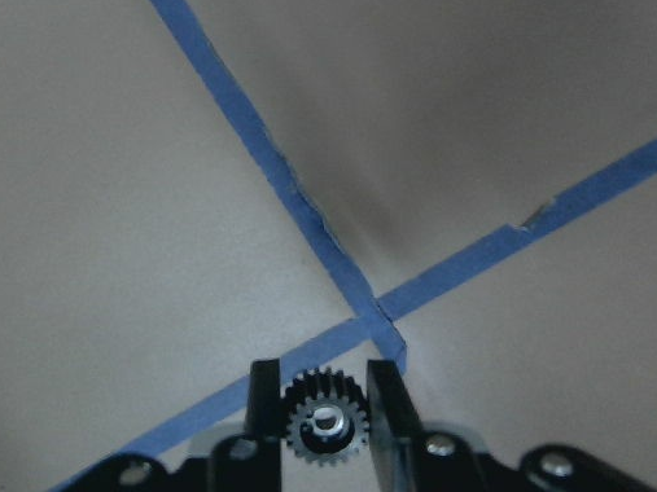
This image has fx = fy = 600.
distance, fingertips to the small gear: 1.0 cm.
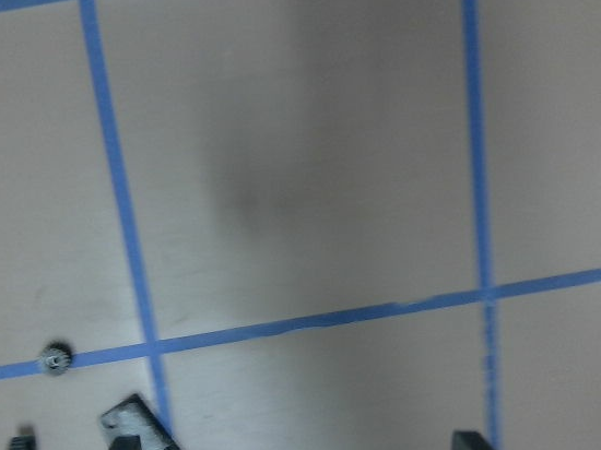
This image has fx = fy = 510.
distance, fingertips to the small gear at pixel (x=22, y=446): 27.6 cm.
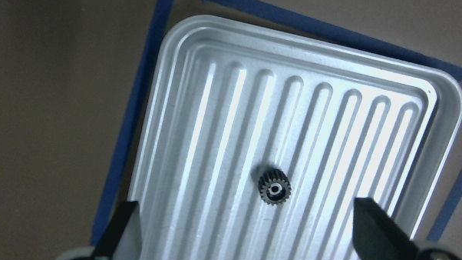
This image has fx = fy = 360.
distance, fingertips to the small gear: 9.0 cm.
